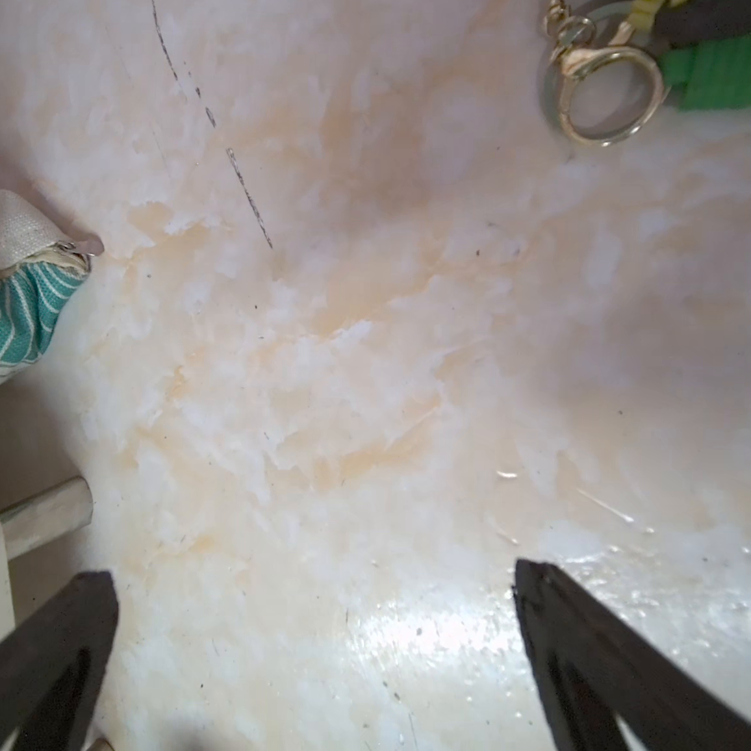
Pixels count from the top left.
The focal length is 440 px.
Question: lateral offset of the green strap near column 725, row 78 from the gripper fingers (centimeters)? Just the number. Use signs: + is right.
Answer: 9.6

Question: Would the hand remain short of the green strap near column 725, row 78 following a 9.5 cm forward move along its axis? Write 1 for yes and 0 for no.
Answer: 0

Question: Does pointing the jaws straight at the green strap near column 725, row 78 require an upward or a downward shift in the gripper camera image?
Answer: up

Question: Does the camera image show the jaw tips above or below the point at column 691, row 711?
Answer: above

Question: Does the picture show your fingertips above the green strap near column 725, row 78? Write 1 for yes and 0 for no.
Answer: 0

